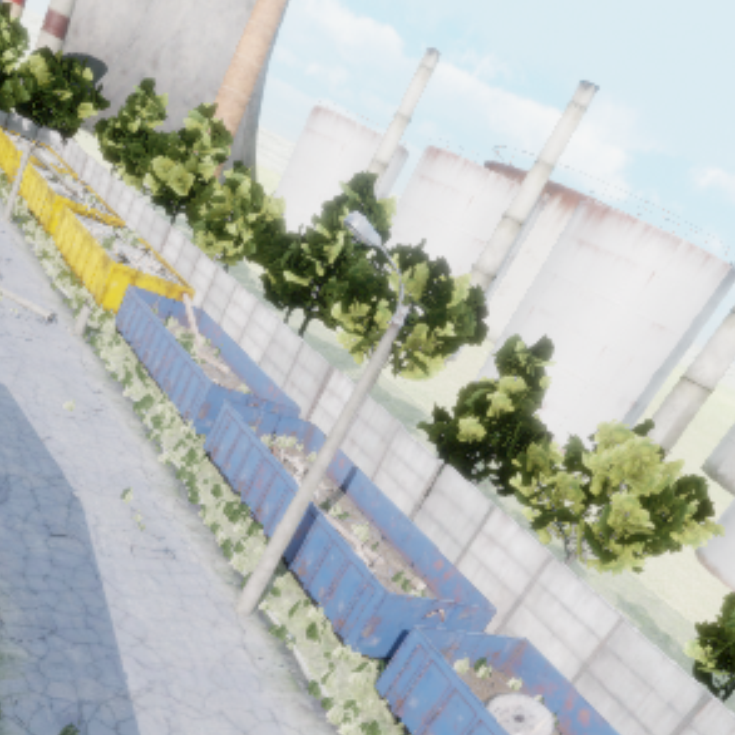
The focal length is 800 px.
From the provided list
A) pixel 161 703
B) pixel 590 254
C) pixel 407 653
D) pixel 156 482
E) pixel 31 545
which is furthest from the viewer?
pixel 590 254

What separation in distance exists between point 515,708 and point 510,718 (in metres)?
0.35

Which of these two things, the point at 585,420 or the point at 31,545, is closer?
the point at 31,545

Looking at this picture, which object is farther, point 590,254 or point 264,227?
point 590,254

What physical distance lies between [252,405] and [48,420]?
864 cm

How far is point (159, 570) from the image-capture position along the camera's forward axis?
20583mm

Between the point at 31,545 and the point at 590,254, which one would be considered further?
the point at 590,254

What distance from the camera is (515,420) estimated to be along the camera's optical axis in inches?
1393

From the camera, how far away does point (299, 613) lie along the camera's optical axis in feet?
72.5

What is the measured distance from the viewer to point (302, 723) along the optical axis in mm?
17515

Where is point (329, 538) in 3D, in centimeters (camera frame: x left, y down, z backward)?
(117, 504, -2326)

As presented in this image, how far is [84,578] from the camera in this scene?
1844 centimetres

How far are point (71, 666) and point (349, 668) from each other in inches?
323

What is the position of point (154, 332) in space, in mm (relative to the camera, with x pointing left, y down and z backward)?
(9775, -1542, -36035)

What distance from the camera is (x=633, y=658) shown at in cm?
2304

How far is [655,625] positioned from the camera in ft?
124

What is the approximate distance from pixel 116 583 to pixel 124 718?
4.87 metres

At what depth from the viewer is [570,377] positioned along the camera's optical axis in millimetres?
66851

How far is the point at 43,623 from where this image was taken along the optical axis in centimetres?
1602

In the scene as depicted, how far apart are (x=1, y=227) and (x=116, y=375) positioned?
2175cm

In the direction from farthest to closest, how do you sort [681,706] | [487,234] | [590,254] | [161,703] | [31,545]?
1. [487,234]
2. [590,254]
3. [681,706]
4. [31,545]
5. [161,703]

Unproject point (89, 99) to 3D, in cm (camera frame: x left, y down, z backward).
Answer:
(2716, -2535, -7894)

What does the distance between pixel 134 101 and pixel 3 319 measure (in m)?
45.1
